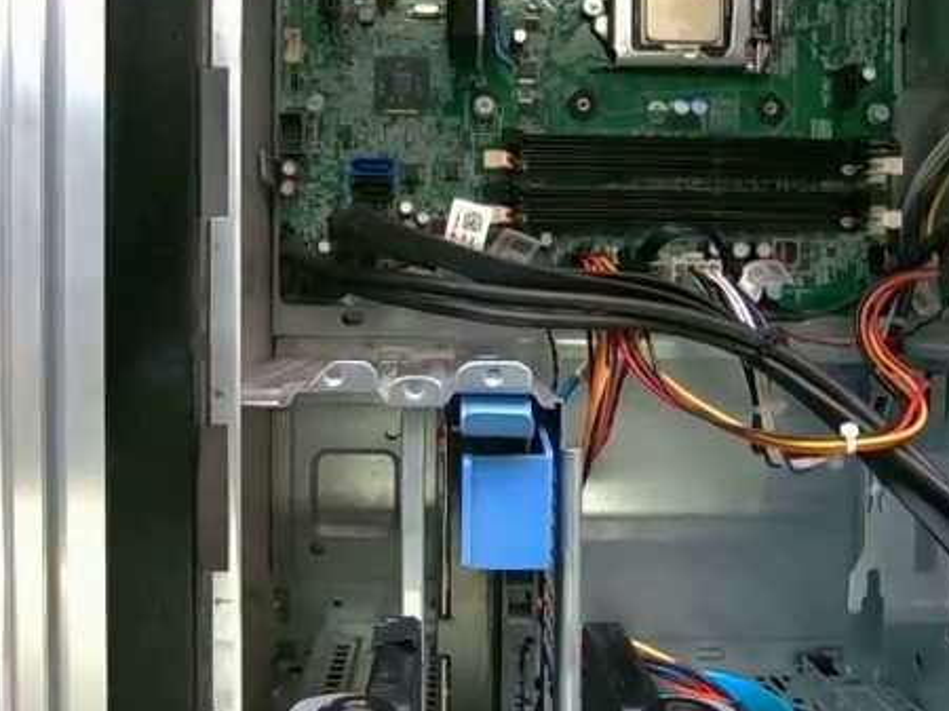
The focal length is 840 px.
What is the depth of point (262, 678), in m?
0.304
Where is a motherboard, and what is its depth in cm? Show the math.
Position in the image: (578, 26)
Opposite edges: (280, 52), (892, 58)
Size in the image = sqrt((892 - 280)^2 + (58 - 52)^2) = 612 px
Actual size: about 24.2 cm
Depth = focal length * actual size / size in the image = 840 * 24.2 / 612 = 33.2 cm
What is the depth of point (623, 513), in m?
0.349
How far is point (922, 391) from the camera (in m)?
0.266
